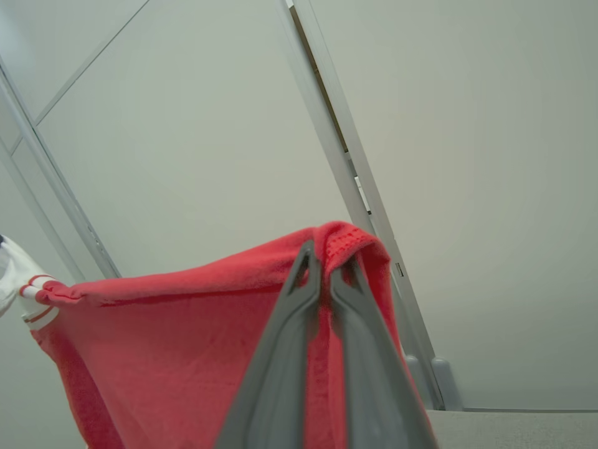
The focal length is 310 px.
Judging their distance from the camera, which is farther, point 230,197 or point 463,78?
point 230,197

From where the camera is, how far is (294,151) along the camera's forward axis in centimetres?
68.6

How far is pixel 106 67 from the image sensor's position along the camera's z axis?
2.810ft

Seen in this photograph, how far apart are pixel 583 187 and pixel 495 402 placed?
514 millimetres

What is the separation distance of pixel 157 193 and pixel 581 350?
1091mm

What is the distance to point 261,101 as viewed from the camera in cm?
68.3

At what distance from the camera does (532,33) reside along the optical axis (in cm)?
43.7

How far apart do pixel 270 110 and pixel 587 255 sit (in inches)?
26.28

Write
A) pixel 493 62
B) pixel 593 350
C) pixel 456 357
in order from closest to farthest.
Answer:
pixel 493 62
pixel 593 350
pixel 456 357

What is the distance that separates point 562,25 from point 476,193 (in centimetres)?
27.8

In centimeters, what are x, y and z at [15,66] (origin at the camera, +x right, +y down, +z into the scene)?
(-87.8, -49.0, 95.2)

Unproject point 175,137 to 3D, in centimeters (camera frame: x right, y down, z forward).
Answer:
(-32.6, -23.0, 82.8)

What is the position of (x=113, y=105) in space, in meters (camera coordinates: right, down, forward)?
(-0.530, -0.339, 0.892)

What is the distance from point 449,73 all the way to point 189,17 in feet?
1.901

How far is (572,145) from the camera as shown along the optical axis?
0.458 metres

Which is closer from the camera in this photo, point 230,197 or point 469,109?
point 469,109

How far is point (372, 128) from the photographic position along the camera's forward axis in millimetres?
591

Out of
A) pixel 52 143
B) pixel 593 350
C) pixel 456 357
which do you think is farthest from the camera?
pixel 52 143

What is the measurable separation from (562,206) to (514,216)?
0.072 metres

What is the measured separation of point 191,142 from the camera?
0.810 m

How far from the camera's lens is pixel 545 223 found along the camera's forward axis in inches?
20.11

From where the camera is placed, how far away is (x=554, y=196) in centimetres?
49.1

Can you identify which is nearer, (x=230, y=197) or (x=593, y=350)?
(x=593, y=350)
